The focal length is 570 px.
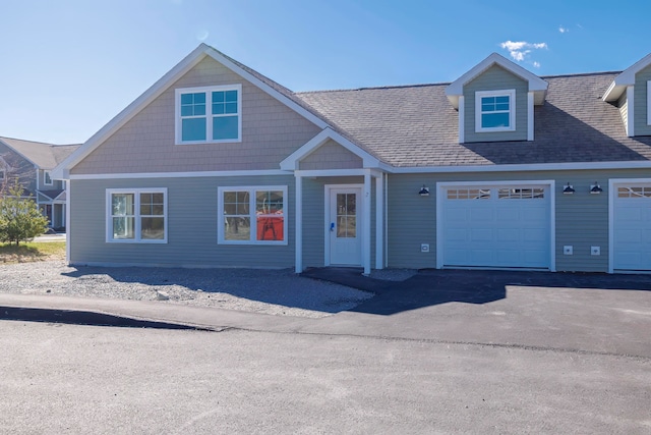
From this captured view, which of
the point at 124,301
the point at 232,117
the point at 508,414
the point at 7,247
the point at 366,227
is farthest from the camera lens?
the point at 7,247

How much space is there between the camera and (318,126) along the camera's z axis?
15.3 meters

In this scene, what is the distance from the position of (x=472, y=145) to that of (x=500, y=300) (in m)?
6.40

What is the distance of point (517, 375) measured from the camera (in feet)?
19.1

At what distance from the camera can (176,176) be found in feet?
54.0

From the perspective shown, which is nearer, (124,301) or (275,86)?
(124,301)

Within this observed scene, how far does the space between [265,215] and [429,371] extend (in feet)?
33.9

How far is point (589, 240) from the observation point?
46.9 feet

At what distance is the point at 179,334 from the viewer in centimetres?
800

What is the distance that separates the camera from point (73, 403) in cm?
511

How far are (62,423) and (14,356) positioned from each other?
2.73m

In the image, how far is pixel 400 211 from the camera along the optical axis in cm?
1540

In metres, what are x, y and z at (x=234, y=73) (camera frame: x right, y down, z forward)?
(-2.58, -4.06, 16.00)

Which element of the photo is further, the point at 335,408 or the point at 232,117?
the point at 232,117

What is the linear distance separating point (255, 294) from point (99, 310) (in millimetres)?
3136

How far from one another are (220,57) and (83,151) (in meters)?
5.18

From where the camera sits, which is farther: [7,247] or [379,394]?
[7,247]

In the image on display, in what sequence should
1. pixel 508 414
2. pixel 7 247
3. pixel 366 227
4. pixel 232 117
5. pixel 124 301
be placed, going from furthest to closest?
pixel 7 247 → pixel 232 117 → pixel 366 227 → pixel 124 301 → pixel 508 414

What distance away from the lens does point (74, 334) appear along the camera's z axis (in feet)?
26.8

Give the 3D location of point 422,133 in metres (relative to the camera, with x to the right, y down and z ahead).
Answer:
(2.85, -2.45, 16.59)

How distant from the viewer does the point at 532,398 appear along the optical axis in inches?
202

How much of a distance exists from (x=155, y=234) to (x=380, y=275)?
23.5 feet

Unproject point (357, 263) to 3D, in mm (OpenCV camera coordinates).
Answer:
(865, 1236, 15266)
